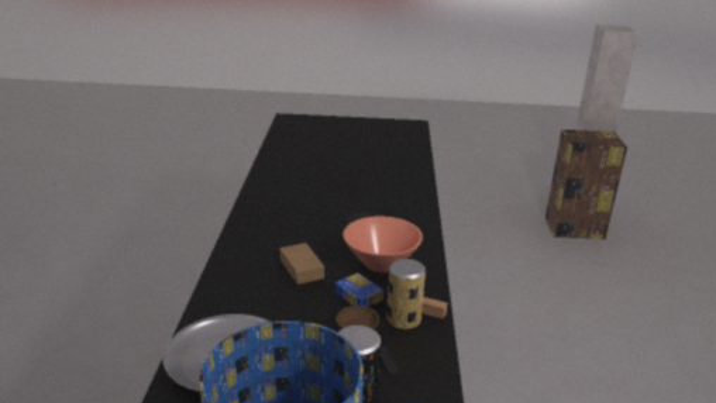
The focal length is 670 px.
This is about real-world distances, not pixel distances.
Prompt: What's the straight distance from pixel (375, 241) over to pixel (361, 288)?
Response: 7.4 inches

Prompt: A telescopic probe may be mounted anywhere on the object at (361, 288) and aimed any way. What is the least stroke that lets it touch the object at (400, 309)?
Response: 1.7 inches

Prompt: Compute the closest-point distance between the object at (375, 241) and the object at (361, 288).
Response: 1.3 inches

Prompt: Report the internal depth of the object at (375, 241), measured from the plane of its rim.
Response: 2.6 inches

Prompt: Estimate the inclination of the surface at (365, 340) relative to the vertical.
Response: 90°

